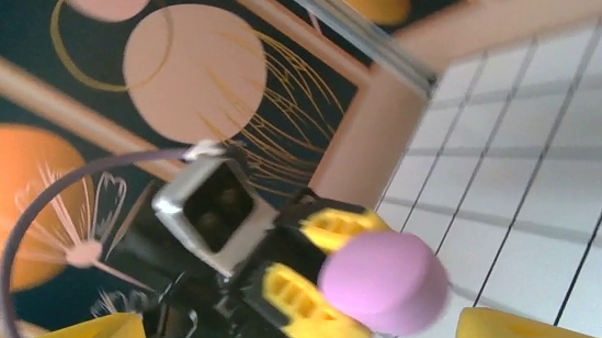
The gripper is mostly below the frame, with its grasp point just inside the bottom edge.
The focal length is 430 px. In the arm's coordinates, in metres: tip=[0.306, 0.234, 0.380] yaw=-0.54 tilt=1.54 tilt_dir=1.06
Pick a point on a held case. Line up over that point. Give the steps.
Held case: at (384, 278)
Spot straight below the gripper: below the image
Error right in the image ≈ -0.014 m
Error up in the image ≈ 0.066 m
Image right, in the arm's axes = (cos(yaw), sin(yaw)) = (cos(-0.54), sin(-0.54)) = (0.858, -0.514)
Image up, in the arm's axes = (-sin(yaw), cos(yaw)) = (0.514, 0.858)
Move = error right × image right + error up × image up = -0.014 × (0.858, -0.514) + 0.066 × (0.514, 0.858) = (0.022, 0.064) m
New position = tip + move = (0.306, 0.234) + (0.022, 0.064) = (0.328, 0.298) m
Length of the move = √(0.022² + 0.064²) = 0.068 m
Lined up before the move (within 0.02 m)? 0.068 ≥ 0.02, so no
